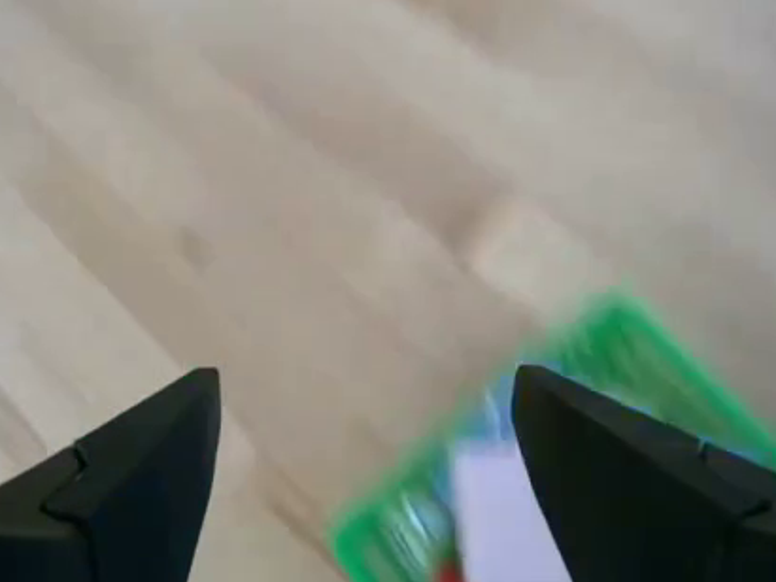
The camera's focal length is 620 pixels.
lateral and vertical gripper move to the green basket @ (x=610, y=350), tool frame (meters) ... 0.103 right; 0.049 down
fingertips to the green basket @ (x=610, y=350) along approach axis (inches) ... 4.7
